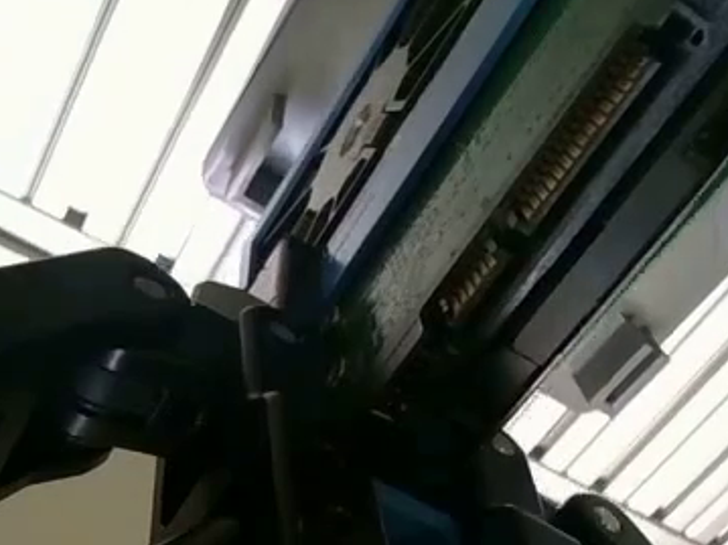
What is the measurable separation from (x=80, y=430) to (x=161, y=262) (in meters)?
0.242

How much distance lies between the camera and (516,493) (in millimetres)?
115

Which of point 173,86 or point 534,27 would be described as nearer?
point 534,27

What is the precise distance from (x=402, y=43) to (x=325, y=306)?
63 millimetres

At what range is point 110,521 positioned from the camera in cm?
40.5

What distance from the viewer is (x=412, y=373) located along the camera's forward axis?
0.377 ft

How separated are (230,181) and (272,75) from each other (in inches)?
1.66

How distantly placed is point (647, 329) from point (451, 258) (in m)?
0.255

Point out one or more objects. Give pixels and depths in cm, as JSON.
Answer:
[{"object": "disk", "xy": [485, 175], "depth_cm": 11.5}]

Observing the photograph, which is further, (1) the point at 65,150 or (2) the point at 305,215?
(1) the point at 65,150

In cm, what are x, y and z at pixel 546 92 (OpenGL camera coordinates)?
(2.4, 2.4, -11.1)

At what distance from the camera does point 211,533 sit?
83 mm

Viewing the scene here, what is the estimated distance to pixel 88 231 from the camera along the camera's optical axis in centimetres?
32.8

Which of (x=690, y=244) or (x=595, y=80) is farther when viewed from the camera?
(x=690, y=244)

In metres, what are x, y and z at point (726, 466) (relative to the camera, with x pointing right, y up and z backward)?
(0.176, -0.095, -0.391)

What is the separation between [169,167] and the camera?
1.042 feet

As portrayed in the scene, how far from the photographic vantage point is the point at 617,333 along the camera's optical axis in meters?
0.342

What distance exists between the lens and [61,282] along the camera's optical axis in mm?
101
